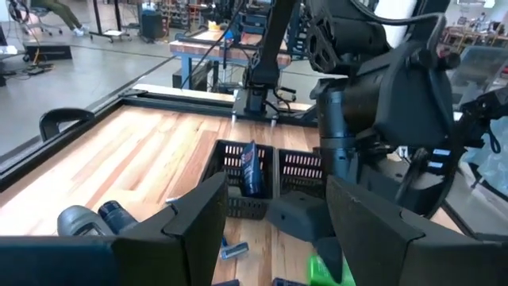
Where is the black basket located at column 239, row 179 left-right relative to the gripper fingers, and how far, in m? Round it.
left 0.04m

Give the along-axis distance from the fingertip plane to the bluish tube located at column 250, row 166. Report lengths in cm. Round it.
30cm

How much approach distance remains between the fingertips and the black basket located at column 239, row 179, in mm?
323mm

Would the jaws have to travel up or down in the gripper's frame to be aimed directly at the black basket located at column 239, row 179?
down

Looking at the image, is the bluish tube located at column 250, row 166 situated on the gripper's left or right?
left

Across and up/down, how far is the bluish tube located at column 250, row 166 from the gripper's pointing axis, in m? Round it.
left 0.02m, down 0.13m

